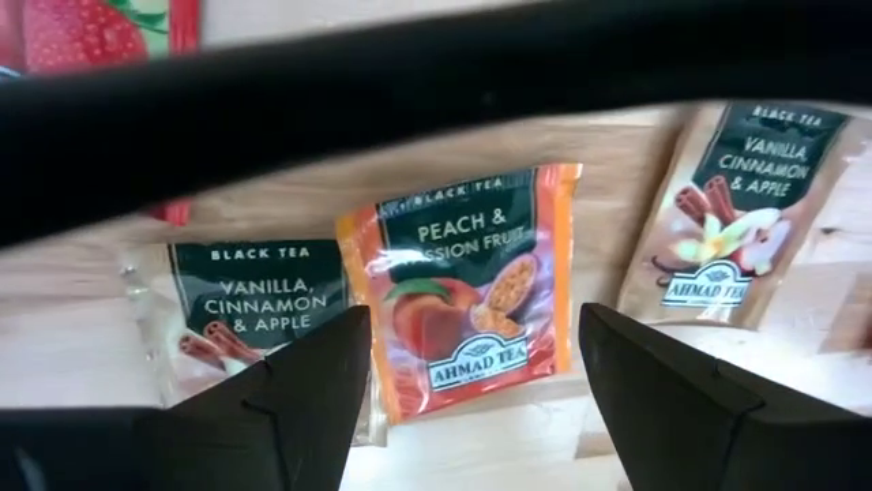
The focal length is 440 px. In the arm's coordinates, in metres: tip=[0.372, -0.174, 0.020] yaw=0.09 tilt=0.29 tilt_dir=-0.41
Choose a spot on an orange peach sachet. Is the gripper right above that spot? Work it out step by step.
Orange peach sachet: at (469, 307)
Going straight down, the gripper lands at: (455, 281)
Gap right in the picture ≈ 0.004 m
Gap up in the picture ≈ -0.010 m
Picture right, in the arm's axes = (cos(yaw), sin(yaw)) = (cos(0.09), sin(0.09)) = (0.996, 0.090)
Picture up, in the arm's axes = (-sin(yaw), cos(yaw)) = (-0.090, 0.996)
Move = gap right × picture right + gap up × picture up = 0.004 × (0.996, 0.090) + (-0.010) × (-0.090, 0.996) = (0.005, -0.010) m
New position = tip + move = (0.372, -0.174) + (0.005, -0.010) = (0.377, -0.184) m
Distance to move = √(0.005² + (-0.010)²) = 0.011 m
Lined up (within 0.02 m)? 0.011 < 0.02, so yes
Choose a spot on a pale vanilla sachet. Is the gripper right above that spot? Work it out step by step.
Pale vanilla sachet: at (245, 314)
Going straight down, the gripper lands at: (455, 281)
Gap right in the picture ≈ -0.059 m
Gap up in the picture ≈ -0.005 m
Picture right, in the arm's axes = (cos(yaw), sin(yaw)) = (cos(0.09), sin(0.09)) = (0.996, 0.090)
Picture up, in the arm's axes = (-sin(yaw), cos(yaw)) = (-0.090, 0.996)
Move = gap right × picture right + gap up × picture up = -0.059 × (0.996, 0.090) + (-0.005) × (-0.090, 0.996) = (-0.058, -0.010) m
New position = tip + move = (0.372, -0.174) + (-0.058, -0.010) = (0.314, -0.184) m
Distance to move = √((-0.058)² + (-0.010)²) = 0.059 m
Lined up (within 0.02 m)? 0.059 ≥ 0.02, so no
